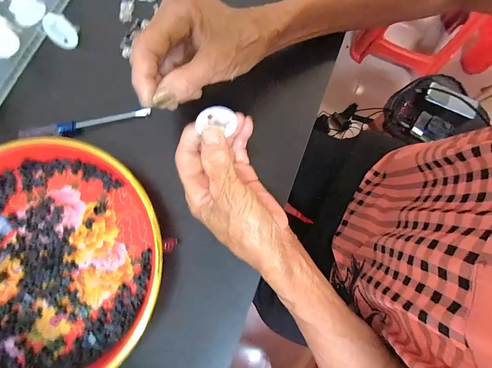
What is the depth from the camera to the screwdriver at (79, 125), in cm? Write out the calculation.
Opposite edges: (17, 137), (149, 114)
Actual span parallel to the image plane ~ 13.7 cm
Span in pixels = sqrt((149 - 17)**2 + (137 - 114)**2) = 134 px
Focal length ~ 270 px
Distance from the camera = focal length * actual span / span in pixels = 270 * 13.7 / 134 = 27.6 cm
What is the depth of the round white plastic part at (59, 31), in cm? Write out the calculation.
Opposite edges: (44, 16), (77, 46)
Actual span parallel to the image plane ~ 4.8 cm
Span in pixels = sqrt((77 - 44)**2 + (46 - 16)**2) = 45 px
Distance from the camera = focal length * actual span / span in pixels = 270 * 4.8 / 45 = 28.8 cm
